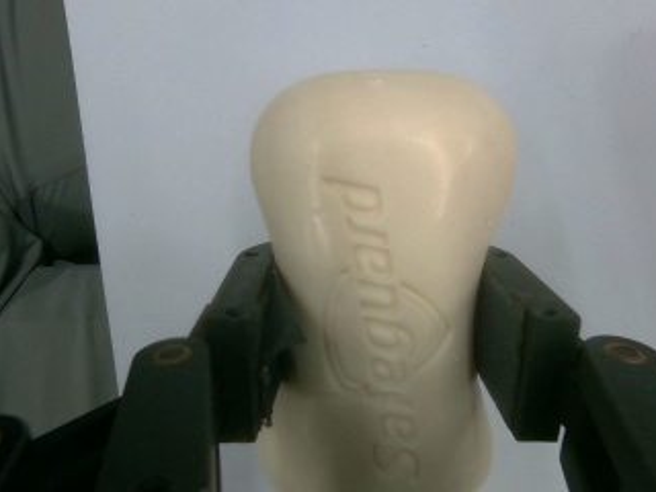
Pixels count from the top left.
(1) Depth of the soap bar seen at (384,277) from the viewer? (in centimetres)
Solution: I'd estimate 8.1 cm.
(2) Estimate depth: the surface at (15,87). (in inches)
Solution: It's roughly 9.1 in from the lens.
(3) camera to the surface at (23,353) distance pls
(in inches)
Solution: The depth is 8.3 in.
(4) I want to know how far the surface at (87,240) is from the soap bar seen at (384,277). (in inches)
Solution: Roughly 10.3 in in a straight line.
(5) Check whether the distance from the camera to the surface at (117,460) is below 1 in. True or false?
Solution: false
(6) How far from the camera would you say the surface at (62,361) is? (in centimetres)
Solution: Approximately 21.3 cm.
